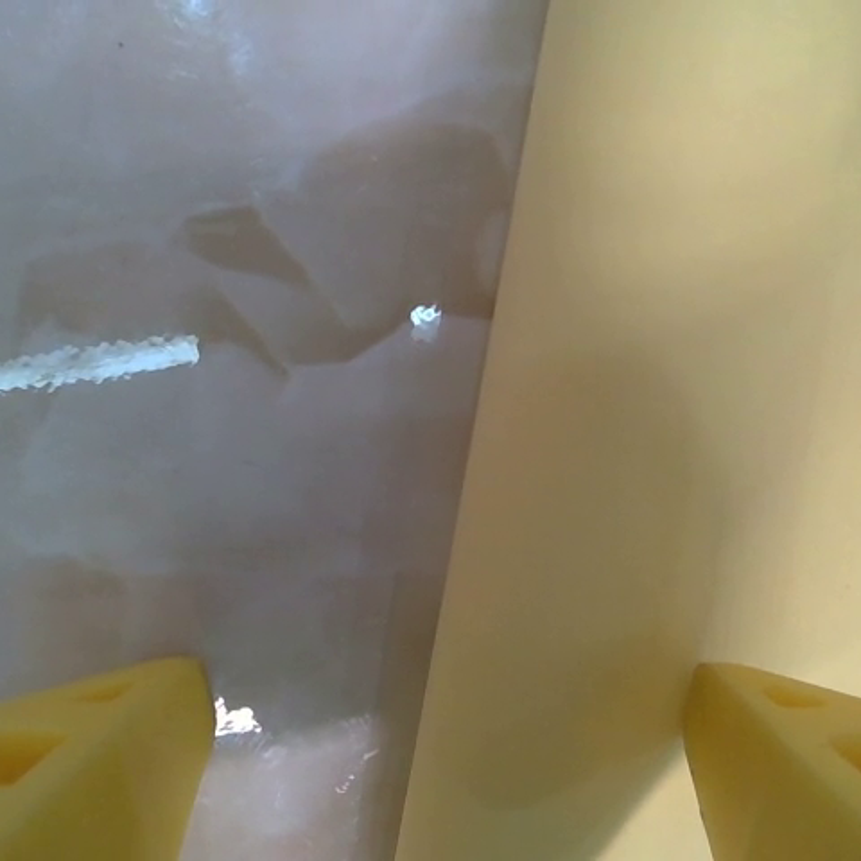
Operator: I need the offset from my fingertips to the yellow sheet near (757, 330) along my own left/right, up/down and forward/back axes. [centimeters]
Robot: right 4.2 cm, up 4.3 cm, forward 2.3 cm
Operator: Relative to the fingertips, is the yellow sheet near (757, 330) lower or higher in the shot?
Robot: higher
